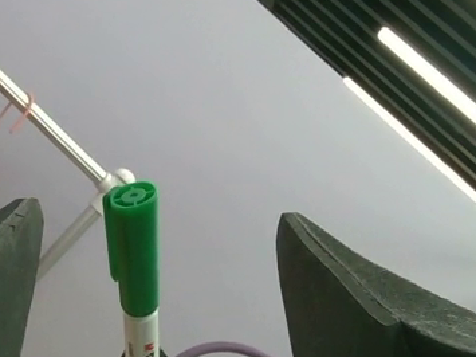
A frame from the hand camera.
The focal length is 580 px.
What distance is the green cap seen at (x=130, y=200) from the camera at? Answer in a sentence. From where the picture was taken, the green cap seen at (x=130, y=200) is about 13.5 cm away.
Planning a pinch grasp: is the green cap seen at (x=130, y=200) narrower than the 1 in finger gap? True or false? True.
